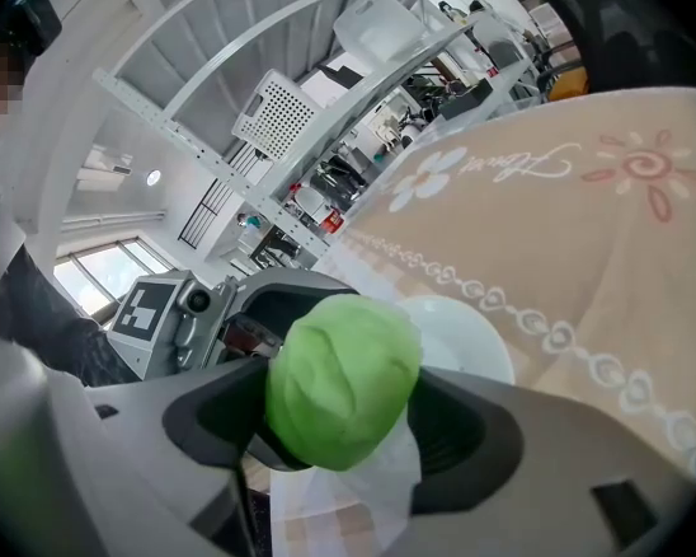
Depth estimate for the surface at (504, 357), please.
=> about 8.1cm
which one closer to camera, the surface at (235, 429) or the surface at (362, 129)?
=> the surface at (235, 429)
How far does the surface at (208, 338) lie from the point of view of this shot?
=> about 12.7cm
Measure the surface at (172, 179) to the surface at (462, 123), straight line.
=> about 728.9cm
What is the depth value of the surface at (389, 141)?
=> about 357.6cm
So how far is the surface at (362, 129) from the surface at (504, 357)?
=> about 502.4cm
